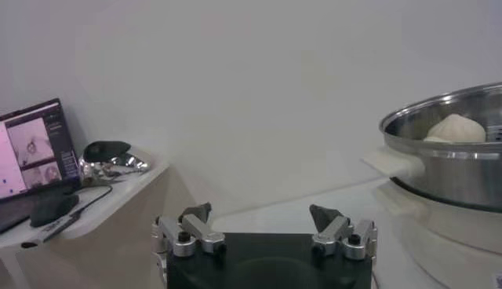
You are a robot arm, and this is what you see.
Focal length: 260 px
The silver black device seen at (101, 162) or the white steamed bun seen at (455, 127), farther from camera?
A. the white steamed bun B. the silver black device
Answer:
B
